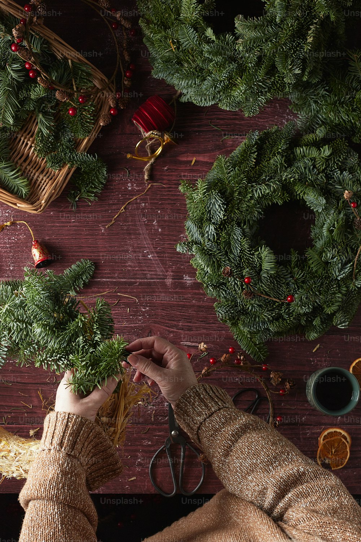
Q1. I'd like to know the distance between the black metal scissors at (166, 447) and the dried orange slice at (334, 452). Answer in cm. Say it as you would aloud.
A1. Twenty-five centimetres.

Q2. What's the depth of the dried orange slice at (334, 452) in this frame in cm? Say it as you would aloud.
A2. Eighty-one centimetres.

Q3. What's the minimum gripper opening that fits around the black metal scissors at (166, 447) in cm? Say it as you would aloud.
A3. Seven centimetres.

